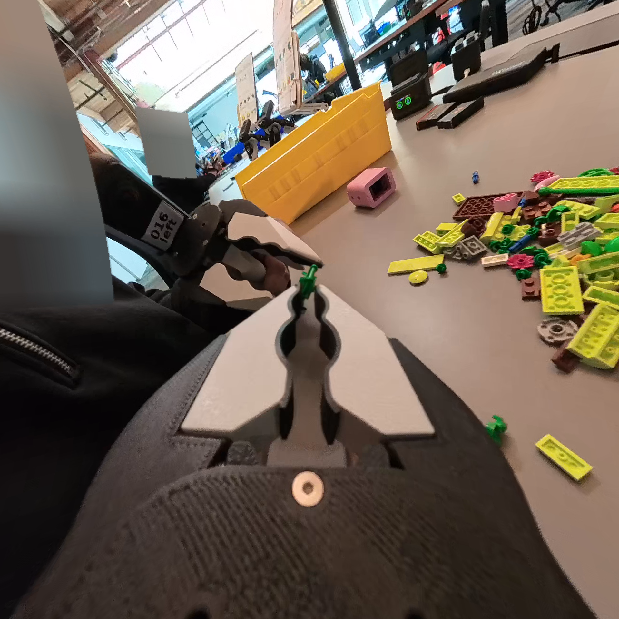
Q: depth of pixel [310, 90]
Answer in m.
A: 3.98 meters
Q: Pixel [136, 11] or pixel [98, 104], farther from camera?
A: pixel [98, 104]
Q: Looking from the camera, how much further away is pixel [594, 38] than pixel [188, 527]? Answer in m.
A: 0.31 meters
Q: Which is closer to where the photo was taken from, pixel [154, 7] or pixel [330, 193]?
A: pixel [330, 193]
